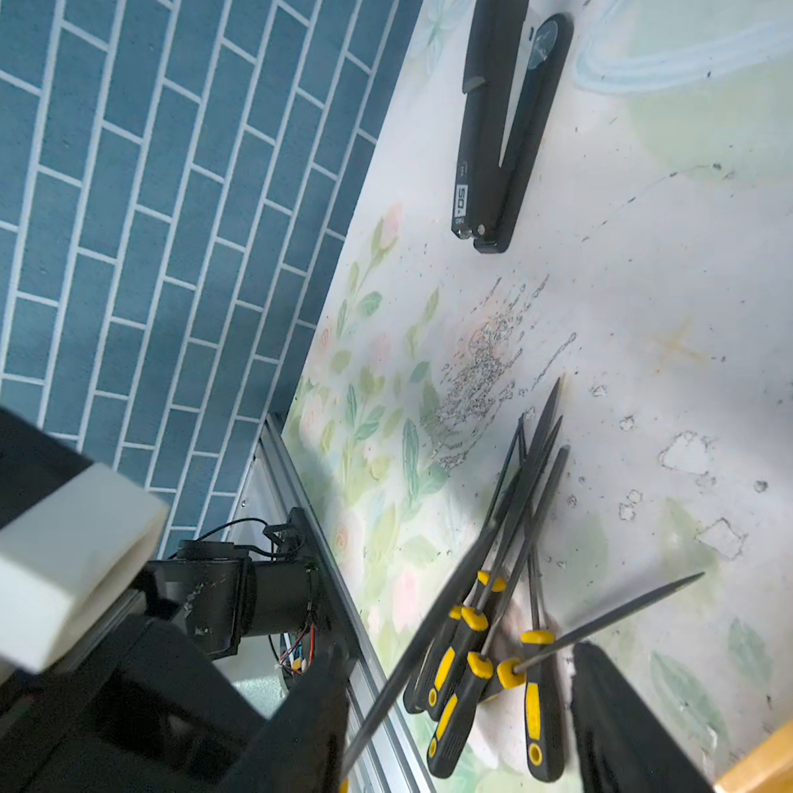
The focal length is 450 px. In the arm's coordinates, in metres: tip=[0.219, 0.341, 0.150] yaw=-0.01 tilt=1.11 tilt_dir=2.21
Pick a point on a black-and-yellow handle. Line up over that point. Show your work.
Black-and-yellow handle: pixel (455, 722)
Spot straight below the gripper: (715, 625)
Gap right in the image: about -0.123 m
Gap up in the image: about -0.051 m
Image right, in the arm's axes = (cos(yaw), sin(yaw)) = (cos(-0.01), sin(-0.01)) = (1.000, -0.010)
Image up, in the arm's axes = (-sin(yaw), cos(yaw)) = (0.010, 1.000)
Move = gap right * image right + gap up * image up = -0.123 * (1.000, -0.010) + (-0.051) * (0.010, 1.000) = (-0.124, -0.050) m
Goal = tip + move = (0.219, 0.341) + (-0.124, -0.050) = (0.095, 0.291) m
Length of the move = sqrt((-0.124)^2 + (-0.050)^2) = 0.134 m
Lined up to begin with (within 0.02 m)? 0.134 >= 0.02, so no
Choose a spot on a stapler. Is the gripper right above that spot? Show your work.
Stapler: pixel (517, 51)
Spot straight below the gripper: (715, 625)
Gap right in the image: about -0.044 m
Gap up in the image: about 0.314 m
Image right, in the arm's axes = (cos(yaw), sin(yaw)) = (cos(-0.01), sin(-0.01)) = (1.000, -0.010)
Image up, in the arm's axes = (-sin(yaw), cos(yaw)) = (0.010, 1.000)
Move = gap right * image right + gap up * image up = -0.044 * (1.000, -0.010) + 0.314 * (0.010, 1.000) = (-0.041, 0.314) m
Goal = tip + move = (0.219, 0.341) + (-0.041, 0.314) = (0.178, 0.655) m
Length of the move = sqrt((-0.041)^2 + 0.314^2) = 0.317 m
Lined up (within 0.02 m)? 0.317 >= 0.02, so no
